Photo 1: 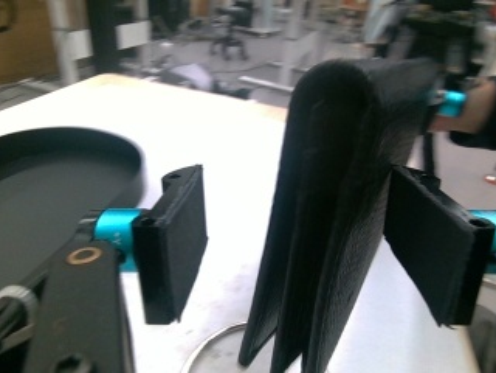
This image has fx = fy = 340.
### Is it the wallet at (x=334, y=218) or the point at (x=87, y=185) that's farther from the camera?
point at (x=87, y=185)

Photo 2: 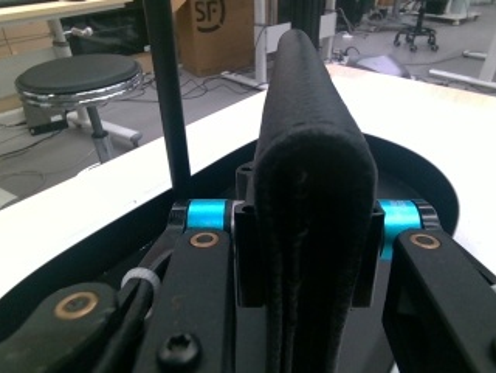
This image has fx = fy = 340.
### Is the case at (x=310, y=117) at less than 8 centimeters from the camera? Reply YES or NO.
YES

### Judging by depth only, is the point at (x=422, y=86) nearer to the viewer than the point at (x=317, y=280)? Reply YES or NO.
NO

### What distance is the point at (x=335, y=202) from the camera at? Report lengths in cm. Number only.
6.2

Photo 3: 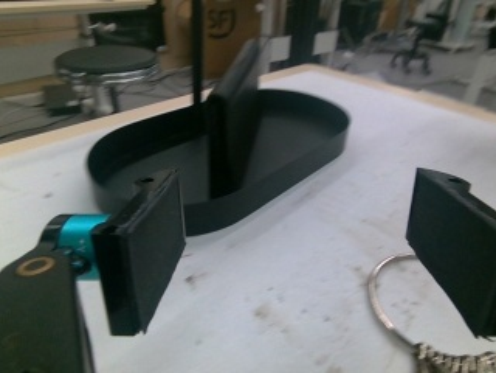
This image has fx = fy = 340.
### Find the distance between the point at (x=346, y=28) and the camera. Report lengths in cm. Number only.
350.6

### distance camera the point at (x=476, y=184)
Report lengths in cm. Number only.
32.8

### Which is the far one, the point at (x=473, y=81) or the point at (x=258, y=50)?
point at (x=473, y=81)

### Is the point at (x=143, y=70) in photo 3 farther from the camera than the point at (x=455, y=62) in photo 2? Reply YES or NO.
NO

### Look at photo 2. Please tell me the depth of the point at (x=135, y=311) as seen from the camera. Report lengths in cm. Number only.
6.4

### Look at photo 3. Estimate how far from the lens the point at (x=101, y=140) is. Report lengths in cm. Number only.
30.8

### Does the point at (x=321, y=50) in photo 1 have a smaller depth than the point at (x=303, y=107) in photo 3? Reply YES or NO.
NO

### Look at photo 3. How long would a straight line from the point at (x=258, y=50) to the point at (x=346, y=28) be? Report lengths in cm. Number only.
364.0

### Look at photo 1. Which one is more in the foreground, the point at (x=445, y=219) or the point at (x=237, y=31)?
point at (x=445, y=219)

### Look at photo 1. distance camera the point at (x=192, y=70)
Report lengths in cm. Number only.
195.7

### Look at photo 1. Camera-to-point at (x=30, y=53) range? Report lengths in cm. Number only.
225.2

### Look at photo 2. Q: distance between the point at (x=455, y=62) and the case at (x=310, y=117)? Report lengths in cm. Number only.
313.1

